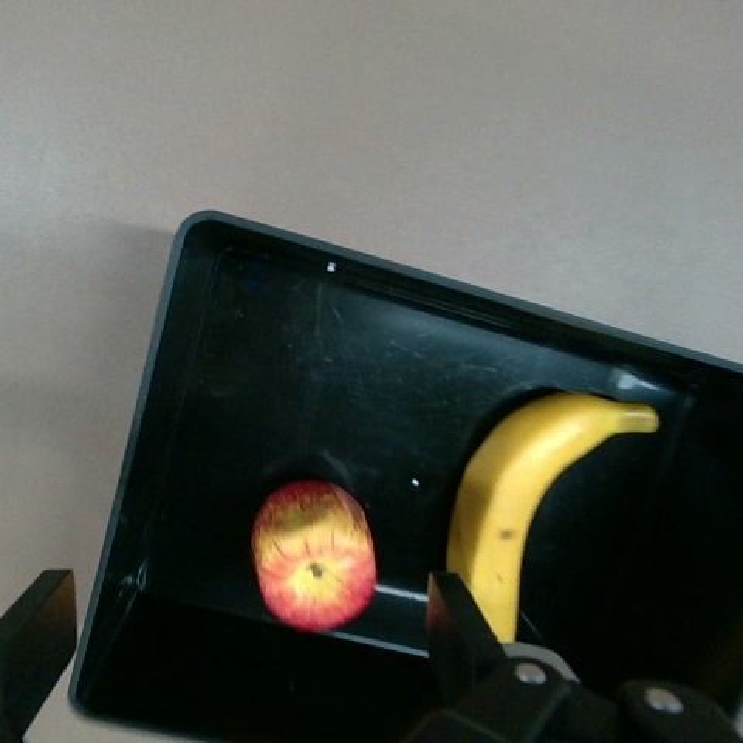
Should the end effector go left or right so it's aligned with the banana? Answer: Right.
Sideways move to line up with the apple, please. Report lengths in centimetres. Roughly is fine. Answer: Right 2 cm.
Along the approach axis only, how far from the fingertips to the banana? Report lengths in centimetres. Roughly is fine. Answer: 17 cm.
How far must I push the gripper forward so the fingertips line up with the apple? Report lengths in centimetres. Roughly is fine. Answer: 14 cm.
